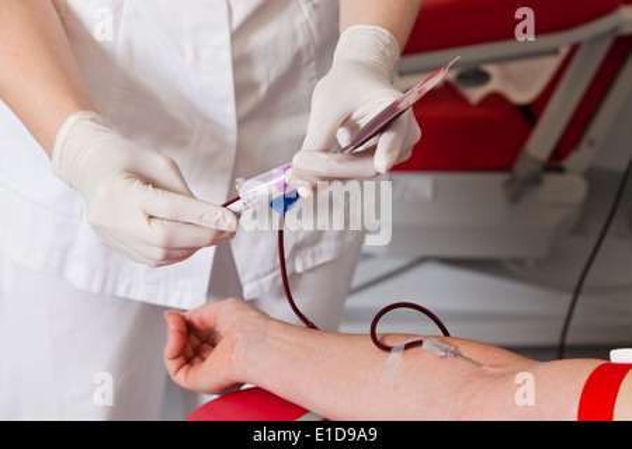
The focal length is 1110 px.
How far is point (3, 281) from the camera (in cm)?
111.7
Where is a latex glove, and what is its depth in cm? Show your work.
Position in the image: (135, 195)
Edge pixels: (58, 133), (202, 247)
Size in the image = √((202 - 58)² + (247 - 133)²) = 184 px
Physical size ≈ 16.4 cm
Depth = focal length · physical size / size in the image = 1110 · 16.4 / 184 = 98.9 cm
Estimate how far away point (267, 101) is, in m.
1.122
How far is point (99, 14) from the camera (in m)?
1.053
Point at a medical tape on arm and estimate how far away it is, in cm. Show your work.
Position in the image: (392, 364)
Edge pixels: (382, 383), (403, 343)
Size in the image = √((403 - 382)² + (383 - 343)²) = 45 px
Physical size ≈ 4.0 cm
Depth = focal length · physical size / size in the image = 1110 · 4.0 / 45 = 98.7 cm
